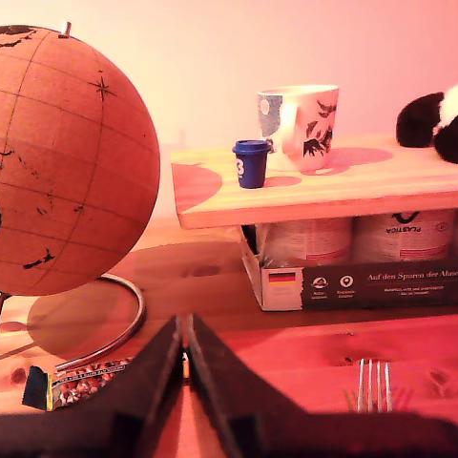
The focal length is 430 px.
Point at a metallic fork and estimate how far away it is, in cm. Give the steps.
Location: (365, 401)
Edge pixels: (359, 385), (389, 385)
Apparent size = 389 - 359 = 30 px
Actual size ≈ 2.3 cm
Distance from the camera = focal length * actual size / apparent size = 430 * 2.3 / 30 = 33.0 cm
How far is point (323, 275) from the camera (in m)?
0.436
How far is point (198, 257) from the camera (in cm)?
59.3
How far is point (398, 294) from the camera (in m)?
0.433
